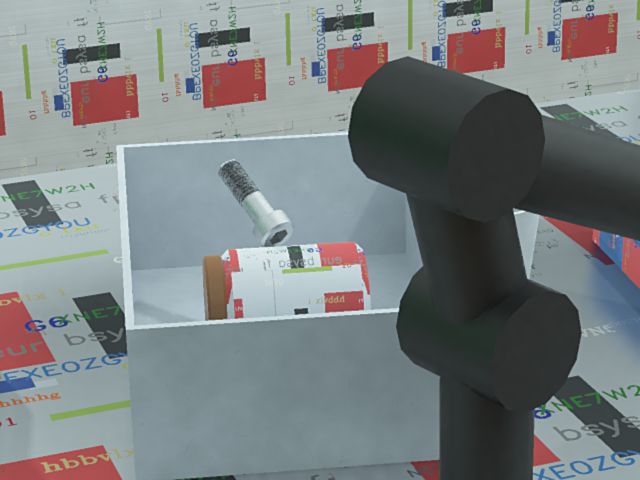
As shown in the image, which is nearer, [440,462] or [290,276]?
[440,462]

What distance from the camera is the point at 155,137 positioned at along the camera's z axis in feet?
7.143

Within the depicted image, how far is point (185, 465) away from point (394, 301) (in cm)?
33.3

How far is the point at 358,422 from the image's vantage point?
1.350m

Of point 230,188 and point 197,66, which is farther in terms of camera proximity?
point 197,66

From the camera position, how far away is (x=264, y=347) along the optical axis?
1.319 metres

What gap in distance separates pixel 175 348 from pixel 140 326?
0.095 feet

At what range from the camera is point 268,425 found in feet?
4.404

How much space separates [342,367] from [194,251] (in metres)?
0.389

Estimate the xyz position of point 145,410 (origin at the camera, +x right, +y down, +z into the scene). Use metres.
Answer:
(-0.122, 0.120, 1.327)

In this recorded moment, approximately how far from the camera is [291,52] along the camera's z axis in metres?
2.199

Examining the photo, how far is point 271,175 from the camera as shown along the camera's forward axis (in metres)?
1.671

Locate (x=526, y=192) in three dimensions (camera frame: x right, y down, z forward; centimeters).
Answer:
(12.0, -2.8, 110.3)

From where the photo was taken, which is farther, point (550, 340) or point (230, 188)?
point (230, 188)

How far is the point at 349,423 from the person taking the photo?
4.427 ft

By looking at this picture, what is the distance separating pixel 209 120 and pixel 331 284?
0.747 meters

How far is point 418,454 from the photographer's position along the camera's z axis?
1366 mm
